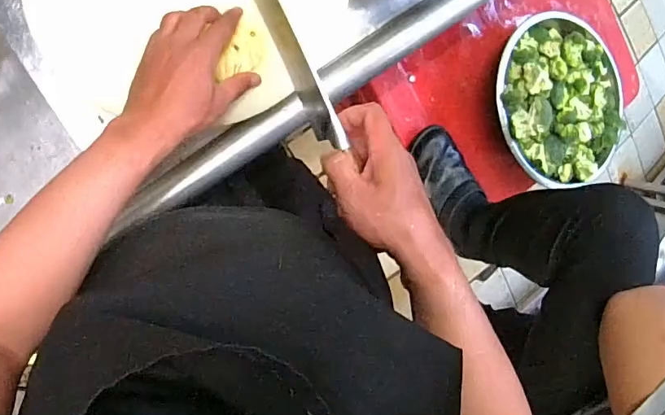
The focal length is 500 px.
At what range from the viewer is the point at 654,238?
0.516 m

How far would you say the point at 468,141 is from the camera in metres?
0.938

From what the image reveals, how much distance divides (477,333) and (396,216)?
130 millimetres

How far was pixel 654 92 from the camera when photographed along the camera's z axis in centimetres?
173.2

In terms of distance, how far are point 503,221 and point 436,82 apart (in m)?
0.329

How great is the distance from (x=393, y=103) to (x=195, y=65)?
0.546 metres

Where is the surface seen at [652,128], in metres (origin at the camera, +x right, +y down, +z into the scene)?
(1.354, -0.300, 1.753)

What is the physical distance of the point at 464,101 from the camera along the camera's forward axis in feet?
3.087

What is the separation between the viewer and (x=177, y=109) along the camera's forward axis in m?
0.420

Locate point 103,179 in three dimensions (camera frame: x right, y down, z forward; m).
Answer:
(-0.188, -0.023, 0.383)

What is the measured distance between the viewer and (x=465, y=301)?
1.380 ft

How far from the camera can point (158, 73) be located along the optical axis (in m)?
0.425

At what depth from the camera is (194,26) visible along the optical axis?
0.444m

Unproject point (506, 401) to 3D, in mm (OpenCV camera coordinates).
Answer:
(165, 170, 411)

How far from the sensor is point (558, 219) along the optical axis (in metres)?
0.569
